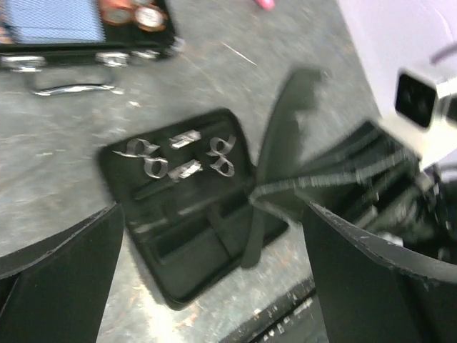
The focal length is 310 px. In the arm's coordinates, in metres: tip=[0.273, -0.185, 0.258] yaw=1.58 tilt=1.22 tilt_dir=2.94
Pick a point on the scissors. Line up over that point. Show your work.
Scissors: at (133, 146)
Spot straight below the gripper: (108, 241)
Error right in the picture ≈ 0.016 m
Error up in the picture ≈ 0.113 m
Picture right, in the arm's axes = (cos(yaw), sin(yaw)) = (cos(1.58), sin(1.58)) = (-0.009, 1.000)
Picture up, in the arm's axes = (-sin(yaw), cos(yaw)) = (-1.000, -0.009)
Move = error right * picture right + error up * picture up = 0.016 * (-0.009, 1.000) + 0.113 * (-1.000, -0.009) = (-0.113, 0.015) m
Goal = tip + move = (0.273, -0.185) + (-0.113, 0.015) = (0.160, -0.170) m
Distance to move = sqrt((-0.113)^2 + 0.015^2) = 0.114 m
Lined up to begin with (within 0.02 m)? 0.114 >= 0.02, so no
